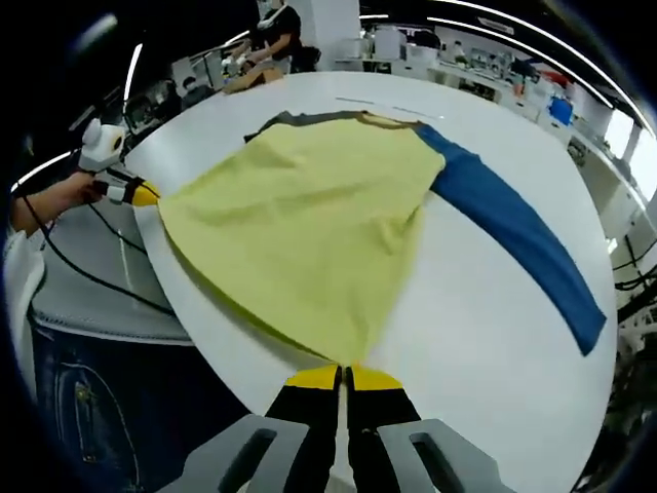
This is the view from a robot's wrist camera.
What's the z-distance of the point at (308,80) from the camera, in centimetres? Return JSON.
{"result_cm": 74.4}

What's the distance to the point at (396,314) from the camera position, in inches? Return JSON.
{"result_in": 6.3}

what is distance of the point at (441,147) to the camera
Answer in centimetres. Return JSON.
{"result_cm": 28.4}

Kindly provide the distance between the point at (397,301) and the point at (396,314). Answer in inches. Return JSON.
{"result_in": 0.4}

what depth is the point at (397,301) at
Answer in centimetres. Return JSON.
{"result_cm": 16.5}

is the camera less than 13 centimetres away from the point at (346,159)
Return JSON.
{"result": false}

